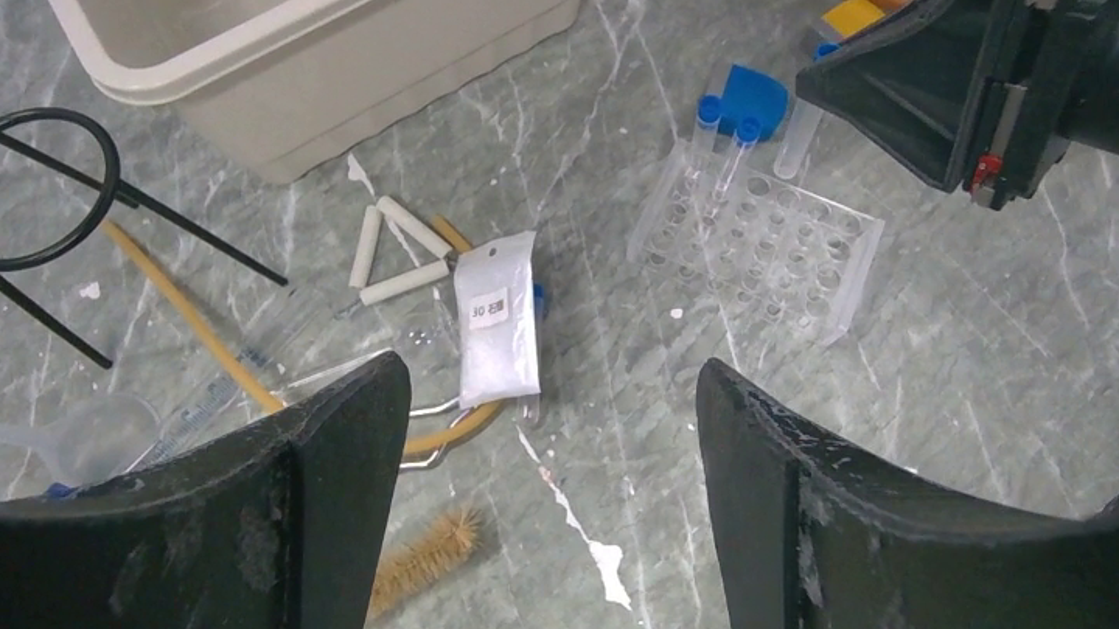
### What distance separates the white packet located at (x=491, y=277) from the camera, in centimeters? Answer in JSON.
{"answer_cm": 39.0}

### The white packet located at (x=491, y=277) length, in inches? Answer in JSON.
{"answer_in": 3.7}

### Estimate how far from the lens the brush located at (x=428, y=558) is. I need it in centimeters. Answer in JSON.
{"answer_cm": 34.8}

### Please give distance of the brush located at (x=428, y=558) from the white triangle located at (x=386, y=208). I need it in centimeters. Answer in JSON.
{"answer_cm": 20.6}

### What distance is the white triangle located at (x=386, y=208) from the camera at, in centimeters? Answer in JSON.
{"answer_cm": 41.7}

